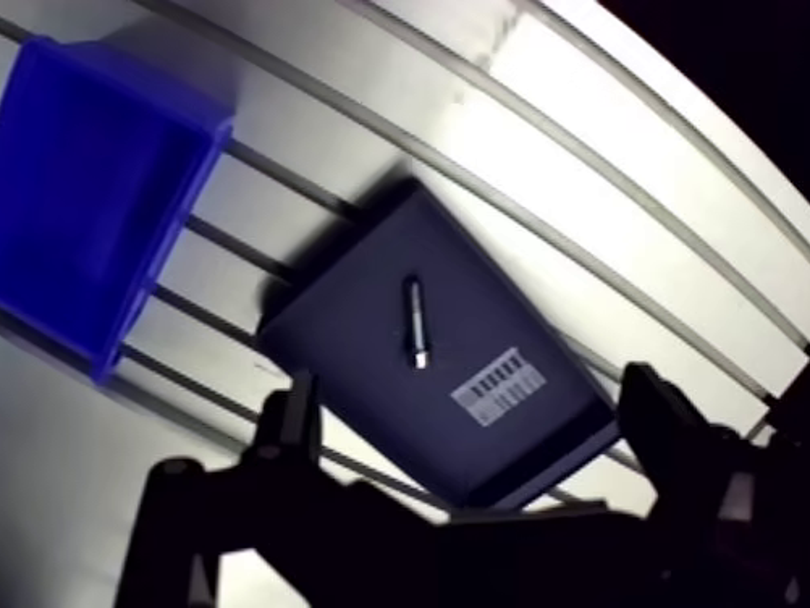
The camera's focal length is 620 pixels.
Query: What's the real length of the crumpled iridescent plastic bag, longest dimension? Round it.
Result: I'd need a view that shows the crumpled iridescent plastic bag, and this one doesn't.
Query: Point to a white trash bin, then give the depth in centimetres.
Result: I don't see a white trash bin.
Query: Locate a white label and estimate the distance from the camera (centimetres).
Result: <498, 390>, 38 centimeters
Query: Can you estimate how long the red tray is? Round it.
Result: I don't see the red tray anywhere in the frame.
